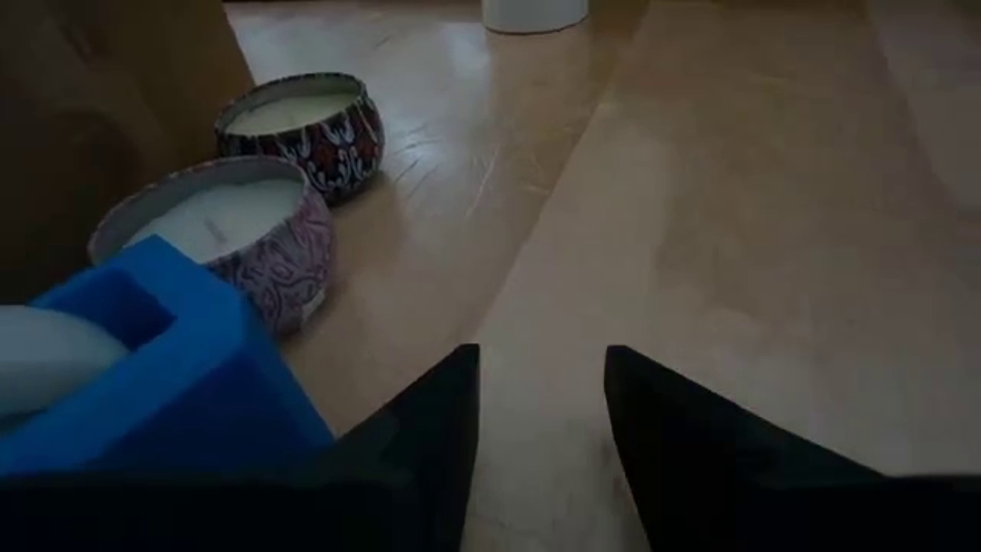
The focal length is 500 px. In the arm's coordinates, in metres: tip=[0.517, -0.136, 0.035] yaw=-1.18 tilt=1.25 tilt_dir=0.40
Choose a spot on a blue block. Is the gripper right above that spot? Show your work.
Blue block: at (154, 368)
Spot straight below the gripper: (538, 418)
Offset right in the picture ≈ -0.062 m
Offset up in the picture ≈ -0.022 m, after correcting for the viewing angle (in raw pixels, the point is above the landing spot)
Picture right, in the arm's axes = (cos(yaw), sin(yaw)) = (cos(-1.18), sin(-1.18)) = (0.381, -0.925)
Picture up, in the arm's axes = (-sin(yaw), cos(yaw)) = (0.925, 0.381)
Move = offset right × picture right + offset up × picture up = -0.062 × (0.381, -0.925) + (-0.022) × (0.925, 0.381) = (-0.044, 0.049) m
Goal = tip + move = (0.517, -0.136) + (-0.044, 0.049) = (0.473, -0.087) m
Length of the move = √((-0.044)² + 0.049²) = 0.066 m
Lined up (within 0.02 m)? 0.066 ≥ 0.02, so no
